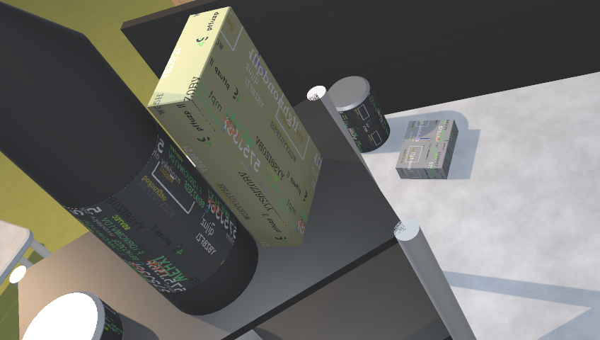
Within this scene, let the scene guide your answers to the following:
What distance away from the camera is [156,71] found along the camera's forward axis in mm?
1245

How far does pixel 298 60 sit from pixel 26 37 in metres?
0.820

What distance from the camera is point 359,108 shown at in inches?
40.07

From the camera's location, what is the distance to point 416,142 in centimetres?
102.2

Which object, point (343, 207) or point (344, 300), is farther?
point (344, 300)

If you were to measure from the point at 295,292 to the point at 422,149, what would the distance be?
0.536 m

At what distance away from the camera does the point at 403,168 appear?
1004 mm

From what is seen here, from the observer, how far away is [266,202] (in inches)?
20.01

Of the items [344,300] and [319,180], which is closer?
[319,180]

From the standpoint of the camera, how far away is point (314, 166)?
586mm

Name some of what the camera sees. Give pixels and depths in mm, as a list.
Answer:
- box [427, 149]: 1004 mm

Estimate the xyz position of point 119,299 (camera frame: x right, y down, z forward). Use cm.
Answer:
(-16.2, 11.6, 59.9)

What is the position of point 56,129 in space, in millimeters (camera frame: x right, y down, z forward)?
(-144, -24, 395)

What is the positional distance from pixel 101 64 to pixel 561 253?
647mm

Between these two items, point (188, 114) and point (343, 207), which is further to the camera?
point (343, 207)

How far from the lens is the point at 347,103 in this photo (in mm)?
1020

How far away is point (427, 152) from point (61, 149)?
68.4 cm

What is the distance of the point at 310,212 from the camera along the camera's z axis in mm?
571
